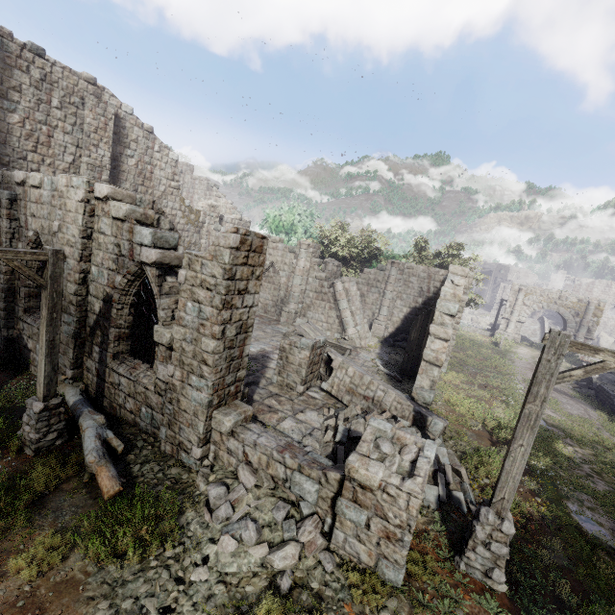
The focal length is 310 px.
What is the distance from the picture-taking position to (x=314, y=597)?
493 cm

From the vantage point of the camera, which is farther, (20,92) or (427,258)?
(427,258)

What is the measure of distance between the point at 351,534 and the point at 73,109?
72.3ft

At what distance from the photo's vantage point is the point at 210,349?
22.1 feet

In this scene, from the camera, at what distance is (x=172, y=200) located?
2241 cm

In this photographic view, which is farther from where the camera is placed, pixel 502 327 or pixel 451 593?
pixel 502 327

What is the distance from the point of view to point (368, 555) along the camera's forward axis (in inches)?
216

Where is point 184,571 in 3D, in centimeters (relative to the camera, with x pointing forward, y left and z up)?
(502, 201, -430)

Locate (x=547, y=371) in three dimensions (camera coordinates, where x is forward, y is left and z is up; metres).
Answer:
(5.25, -4.09, -1.09)

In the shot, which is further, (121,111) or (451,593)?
(121,111)

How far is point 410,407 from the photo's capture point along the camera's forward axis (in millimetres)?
10188

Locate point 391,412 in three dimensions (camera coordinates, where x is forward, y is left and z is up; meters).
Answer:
(10.46, -2.86, -3.58)

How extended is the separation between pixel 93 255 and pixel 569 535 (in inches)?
558

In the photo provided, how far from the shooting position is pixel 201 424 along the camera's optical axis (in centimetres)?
711

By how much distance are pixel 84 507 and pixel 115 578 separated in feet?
5.87

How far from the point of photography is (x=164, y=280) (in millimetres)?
8289

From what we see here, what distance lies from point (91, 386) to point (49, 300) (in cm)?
393

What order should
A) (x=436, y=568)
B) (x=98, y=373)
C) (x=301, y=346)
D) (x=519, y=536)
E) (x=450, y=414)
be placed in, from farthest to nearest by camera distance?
(x=450, y=414) > (x=301, y=346) > (x=98, y=373) > (x=519, y=536) > (x=436, y=568)

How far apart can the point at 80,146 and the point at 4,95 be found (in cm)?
326

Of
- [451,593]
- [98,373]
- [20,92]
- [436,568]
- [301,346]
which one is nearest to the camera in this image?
[451,593]

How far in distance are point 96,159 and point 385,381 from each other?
64.6 ft

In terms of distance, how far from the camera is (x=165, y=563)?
510 cm

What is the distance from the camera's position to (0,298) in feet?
36.9
